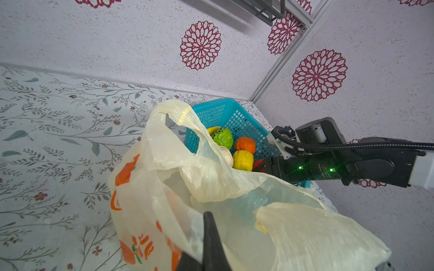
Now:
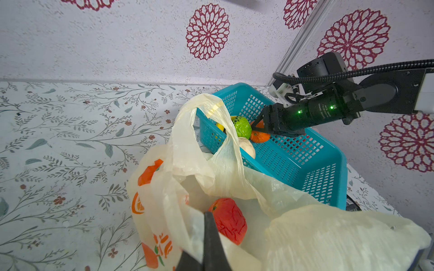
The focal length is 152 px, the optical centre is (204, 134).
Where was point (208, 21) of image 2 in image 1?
[202, 36]
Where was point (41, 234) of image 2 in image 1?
[20, 231]
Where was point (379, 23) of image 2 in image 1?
[340, 63]
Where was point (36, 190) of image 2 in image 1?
[15, 185]
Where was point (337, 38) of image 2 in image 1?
[308, 68]
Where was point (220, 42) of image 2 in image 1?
[211, 56]
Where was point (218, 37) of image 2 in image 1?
[209, 51]
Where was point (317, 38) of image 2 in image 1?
[293, 65]
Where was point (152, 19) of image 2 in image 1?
[150, 25]
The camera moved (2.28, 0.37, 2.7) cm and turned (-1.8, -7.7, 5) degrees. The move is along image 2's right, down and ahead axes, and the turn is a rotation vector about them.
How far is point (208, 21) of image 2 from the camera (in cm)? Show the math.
Same point in image 1: (202, 36)
Lens distortion: small, but non-square pixels can throw off triangulation
Depth ~ 51.2 cm
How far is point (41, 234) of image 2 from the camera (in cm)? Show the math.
Same point in image 1: (20, 231)
Lens distortion: small, but non-square pixels can throw off triangulation
Depth ~ 22.6 cm
